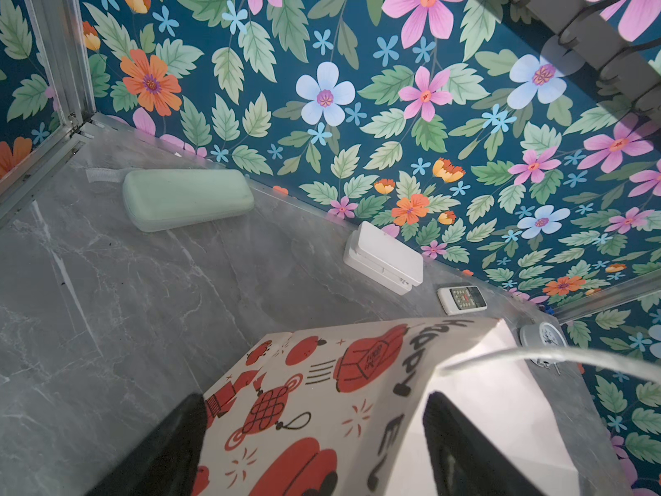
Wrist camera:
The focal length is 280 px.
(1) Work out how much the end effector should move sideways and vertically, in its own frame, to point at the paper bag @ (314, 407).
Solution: left 0.1 cm, then down 5.9 cm
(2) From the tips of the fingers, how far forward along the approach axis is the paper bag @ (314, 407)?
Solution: around 4.4 cm
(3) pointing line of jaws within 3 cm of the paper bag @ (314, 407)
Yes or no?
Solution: no
